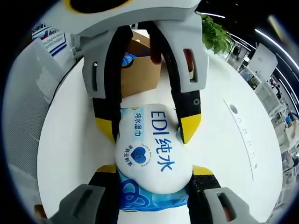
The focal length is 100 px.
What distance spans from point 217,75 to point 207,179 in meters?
0.49

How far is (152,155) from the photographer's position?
0.08m

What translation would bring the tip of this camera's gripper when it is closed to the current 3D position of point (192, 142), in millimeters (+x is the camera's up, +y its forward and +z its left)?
(12, 50, -63)

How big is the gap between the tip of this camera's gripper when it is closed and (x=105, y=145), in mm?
100

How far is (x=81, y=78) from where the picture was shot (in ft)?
0.79

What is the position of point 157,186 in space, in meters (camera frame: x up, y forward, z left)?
(-0.054, 0.067, -0.003)

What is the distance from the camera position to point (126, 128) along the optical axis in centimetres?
10.0

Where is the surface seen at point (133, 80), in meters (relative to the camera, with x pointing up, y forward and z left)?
(0.080, 0.188, 0.043)

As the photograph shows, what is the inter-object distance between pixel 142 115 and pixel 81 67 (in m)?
0.39

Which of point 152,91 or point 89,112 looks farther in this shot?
point 152,91

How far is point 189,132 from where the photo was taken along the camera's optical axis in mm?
94

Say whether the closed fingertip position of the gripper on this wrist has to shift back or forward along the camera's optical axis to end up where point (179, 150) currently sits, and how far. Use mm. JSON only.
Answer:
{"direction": "back", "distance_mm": 40}

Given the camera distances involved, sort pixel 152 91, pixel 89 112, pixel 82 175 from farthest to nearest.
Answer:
pixel 152 91 → pixel 89 112 → pixel 82 175

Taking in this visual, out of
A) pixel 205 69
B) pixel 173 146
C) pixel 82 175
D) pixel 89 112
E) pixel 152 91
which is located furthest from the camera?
pixel 152 91

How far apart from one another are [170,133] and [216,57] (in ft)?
3.27

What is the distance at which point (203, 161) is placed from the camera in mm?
159

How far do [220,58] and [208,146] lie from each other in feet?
3.46

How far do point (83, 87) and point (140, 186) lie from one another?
0.29m

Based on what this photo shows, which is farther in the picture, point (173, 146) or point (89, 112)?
point (89, 112)

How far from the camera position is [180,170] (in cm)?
7.6

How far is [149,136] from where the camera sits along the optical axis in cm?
9.4

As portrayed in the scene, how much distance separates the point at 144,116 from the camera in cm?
11.1

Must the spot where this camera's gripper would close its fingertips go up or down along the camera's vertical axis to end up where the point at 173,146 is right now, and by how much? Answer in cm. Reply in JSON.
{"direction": "up", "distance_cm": 3.0}

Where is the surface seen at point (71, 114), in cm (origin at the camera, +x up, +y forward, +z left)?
(1.2, 16.9, 19.1)

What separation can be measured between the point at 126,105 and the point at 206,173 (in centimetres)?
18.6

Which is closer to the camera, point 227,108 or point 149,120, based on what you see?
point 149,120

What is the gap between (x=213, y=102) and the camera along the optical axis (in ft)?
0.84
